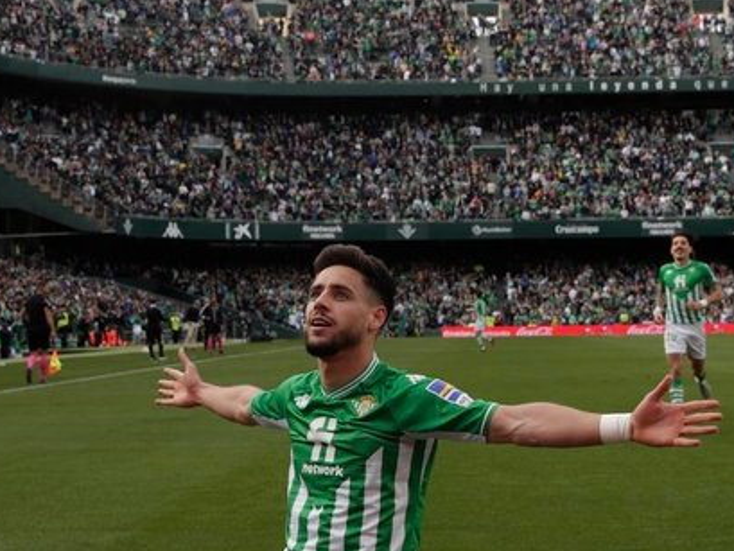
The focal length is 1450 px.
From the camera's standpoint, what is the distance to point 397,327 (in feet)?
216

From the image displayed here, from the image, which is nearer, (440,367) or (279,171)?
(440,367)

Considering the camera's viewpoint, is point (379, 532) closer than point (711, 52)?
Yes

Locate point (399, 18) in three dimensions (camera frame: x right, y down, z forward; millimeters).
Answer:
(1666, -13169, 74904)

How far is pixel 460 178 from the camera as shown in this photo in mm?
70441

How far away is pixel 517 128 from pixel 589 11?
7.13 m

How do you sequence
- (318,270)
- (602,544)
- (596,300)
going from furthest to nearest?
(596,300) > (602,544) > (318,270)

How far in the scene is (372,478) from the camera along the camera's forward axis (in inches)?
198

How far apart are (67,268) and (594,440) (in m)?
62.2

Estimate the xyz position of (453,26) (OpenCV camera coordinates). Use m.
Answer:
(4.40, -12.70, 74.30)

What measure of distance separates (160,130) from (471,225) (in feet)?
53.4

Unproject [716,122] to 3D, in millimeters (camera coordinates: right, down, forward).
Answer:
(17310, -7539, 71850)

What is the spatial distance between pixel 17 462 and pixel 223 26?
5980 centimetres

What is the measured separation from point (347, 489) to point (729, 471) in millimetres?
8549

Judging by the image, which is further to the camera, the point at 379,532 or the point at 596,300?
the point at 596,300

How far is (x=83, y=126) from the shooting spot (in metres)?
69.6

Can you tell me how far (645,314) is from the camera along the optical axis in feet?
215

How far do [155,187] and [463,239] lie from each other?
14.6 meters

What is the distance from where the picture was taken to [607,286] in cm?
6831

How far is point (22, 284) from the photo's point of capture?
181 feet

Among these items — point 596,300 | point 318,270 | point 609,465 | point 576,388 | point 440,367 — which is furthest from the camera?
point 596,300

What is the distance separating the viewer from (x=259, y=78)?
232 feet

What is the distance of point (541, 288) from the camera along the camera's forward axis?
225ft
